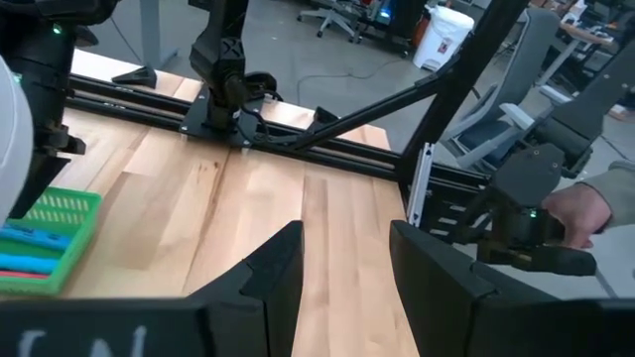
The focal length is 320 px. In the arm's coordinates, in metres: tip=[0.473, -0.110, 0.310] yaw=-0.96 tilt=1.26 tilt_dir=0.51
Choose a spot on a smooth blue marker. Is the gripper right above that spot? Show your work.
Smooth blue marker: pixel (18, 263)
Going straight down, the gripper lands: below the image
Offset right in the image ≈ -0.254 m
Offset up in the image ≈ 0.130 m
Image right, in the arm's axes = (cos(yaw), sin(yaw)) = (cos(-0.96), sin(-0.96)) = (0.574, -0.819)
Image up, in the arm's axes = (-sin(yaw), cos(yaw)) = (0.819, 0.574)
Move = offset right × image right + offset up × image up = -0.254 × (0.574, -0.819) + 0.130 × (0.819, 0.574) = (-0.039, 0.283) m
Goal = tip + move = (0.473, -0.110) + (-0.039, 0.283) = (0.434, 0.173) m
Length of the move = √((-0.039)² + 0.283²) = 0.286 m
Lined up (within 0.02 m)? 0.286 ≥ 0.02, so no
